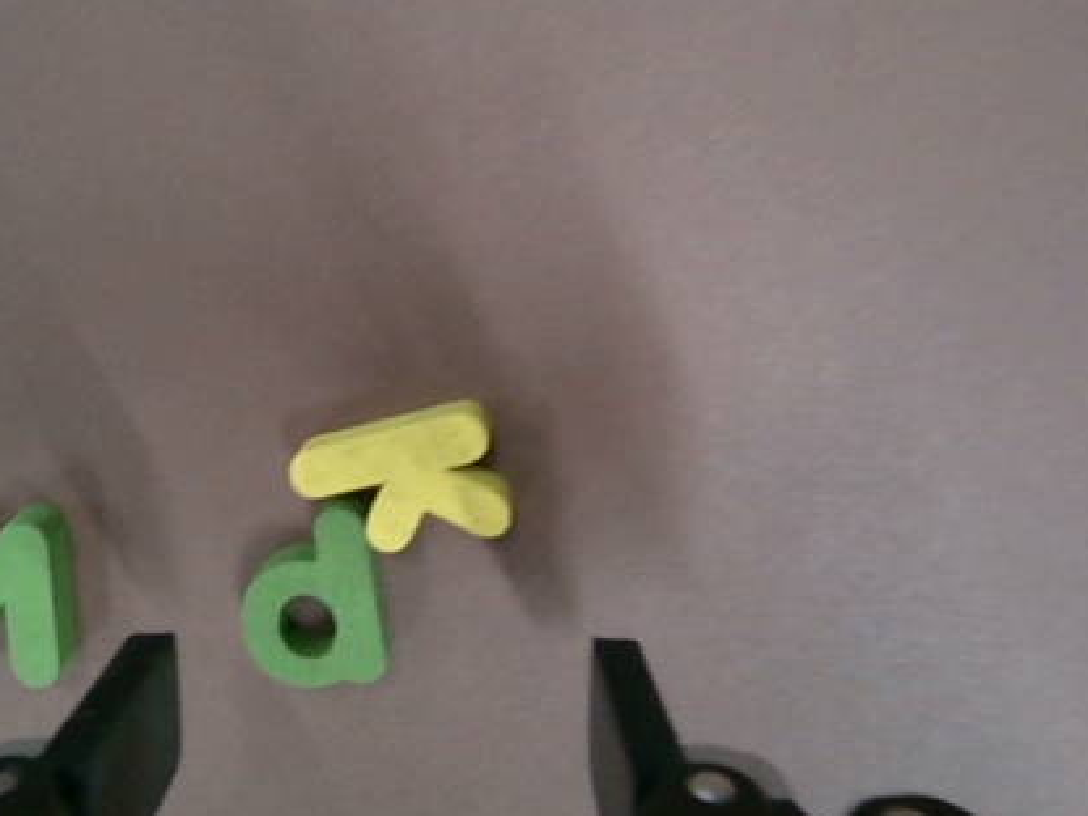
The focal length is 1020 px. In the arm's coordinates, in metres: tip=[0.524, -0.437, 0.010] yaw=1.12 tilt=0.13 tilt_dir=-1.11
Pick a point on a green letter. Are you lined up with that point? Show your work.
Green letter: pixel (312, 608)
Going straight down, the gripper lands at: (394, 667)
Offset right in the image: about -0.015 m
Offset up in the image: about 0.012 m
Image right, in the arm's axes = (cos(yaw), sin(yaw)) = (cos(1.12), sin(1.12)) = (0.436, 0.900)
Image up, in the arm's axes = (-sin(yaw), cos(yaw)) = (-0.900, 0.436)
Move = offset right * image right + offset up * image up = -0.015 * (0.436, 0.900) + 0.012 * (-0.900, 0.436) = (-0.017, -0.008) m
New position = tip + move = (0.524, -0.437) + (-0.017, -0.008) = (0.507, -0.445) m
Distance to move = sqrt((-0.017)^2 + (-0.008)^2) = 0.019 m
Lined up (within 0.02 m)? 0.019 < 0.02, so yes
